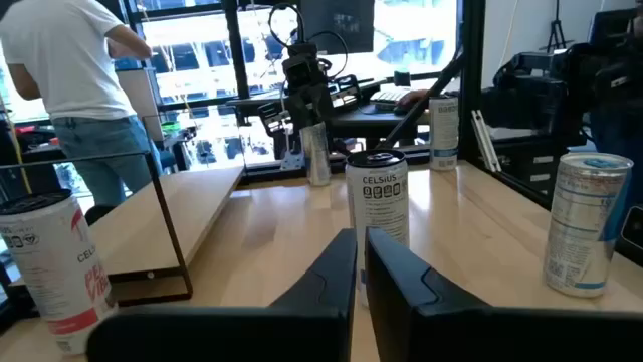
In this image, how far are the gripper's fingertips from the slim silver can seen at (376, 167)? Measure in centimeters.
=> 16.9 cm
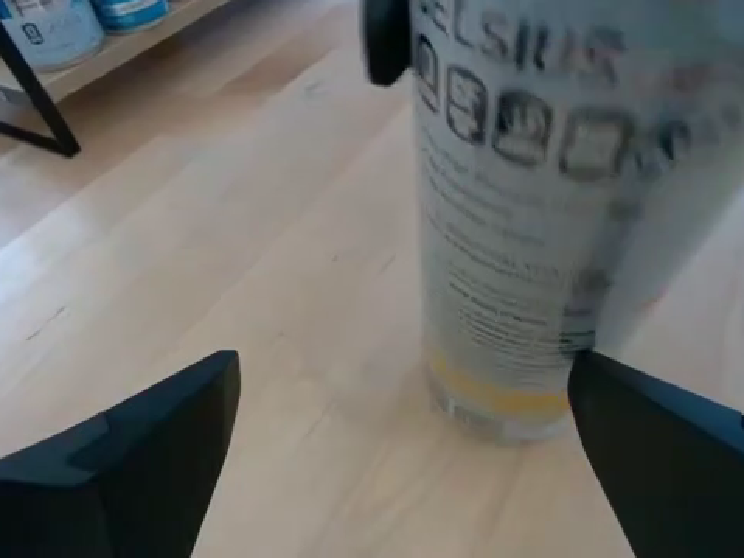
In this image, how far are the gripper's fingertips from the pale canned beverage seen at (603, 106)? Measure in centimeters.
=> 6.5 cm
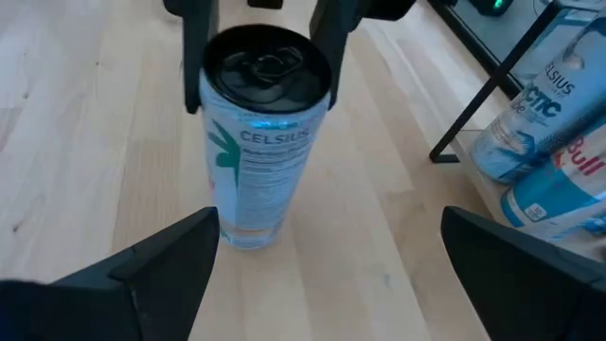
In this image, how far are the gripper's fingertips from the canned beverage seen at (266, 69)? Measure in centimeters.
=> 6.8 cm
